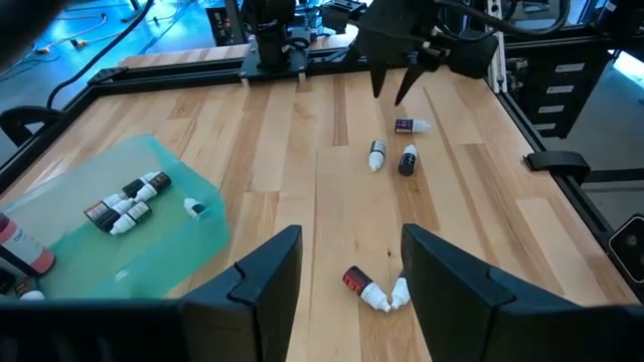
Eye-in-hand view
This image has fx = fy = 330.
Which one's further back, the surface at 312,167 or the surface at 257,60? The surface at 257,60
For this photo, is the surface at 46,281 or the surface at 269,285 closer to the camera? The surface at 269,285
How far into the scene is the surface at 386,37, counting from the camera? Approx. 11.3 in
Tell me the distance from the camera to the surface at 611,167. Approx. 64.4 in
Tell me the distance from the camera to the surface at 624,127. Approx. 72.9 in
